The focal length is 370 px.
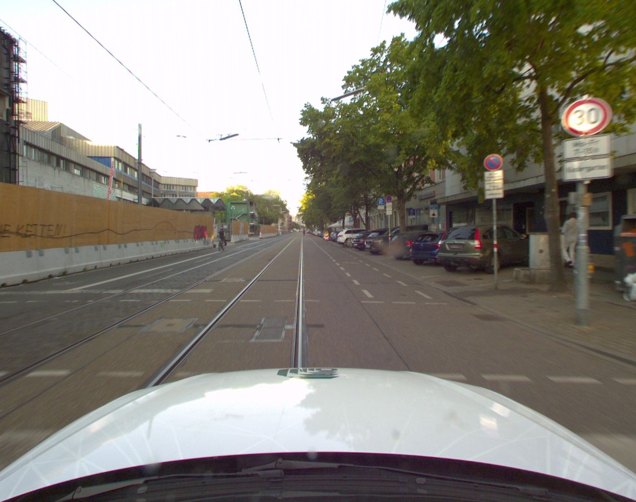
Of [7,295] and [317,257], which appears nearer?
[7,295]

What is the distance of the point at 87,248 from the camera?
14.8m

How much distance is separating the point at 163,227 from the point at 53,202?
1064 centimetres

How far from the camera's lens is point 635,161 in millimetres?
10057

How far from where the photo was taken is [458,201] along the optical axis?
23.5 metres

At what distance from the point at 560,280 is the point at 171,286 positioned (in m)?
10.6

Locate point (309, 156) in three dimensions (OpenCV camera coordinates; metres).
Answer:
(-0.62, -6.02, 23.37)

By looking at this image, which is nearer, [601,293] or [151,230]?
[601,293]

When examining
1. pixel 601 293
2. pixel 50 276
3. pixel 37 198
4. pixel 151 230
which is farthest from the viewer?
pixel 151 230

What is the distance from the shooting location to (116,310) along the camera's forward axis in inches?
279

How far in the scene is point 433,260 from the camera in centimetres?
1532

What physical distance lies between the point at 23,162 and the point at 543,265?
1739 inches

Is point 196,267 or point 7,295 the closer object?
point 7,295

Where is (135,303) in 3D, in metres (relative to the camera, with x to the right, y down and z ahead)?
(-3.91, 1.10, 7.76)

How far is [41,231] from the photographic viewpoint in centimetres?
1196

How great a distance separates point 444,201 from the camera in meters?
23.6

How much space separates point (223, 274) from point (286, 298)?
510 centimetres

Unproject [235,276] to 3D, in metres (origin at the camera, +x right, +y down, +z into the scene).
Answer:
(-2.80, 0.82, 12.35)

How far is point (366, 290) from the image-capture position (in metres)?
9.78

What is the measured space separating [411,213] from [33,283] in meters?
29.5

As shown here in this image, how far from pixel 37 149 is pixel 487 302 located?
46.5 metres

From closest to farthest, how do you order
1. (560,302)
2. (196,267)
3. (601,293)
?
(560,302)
(601,293)
(196,267)

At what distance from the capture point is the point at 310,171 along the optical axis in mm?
23324
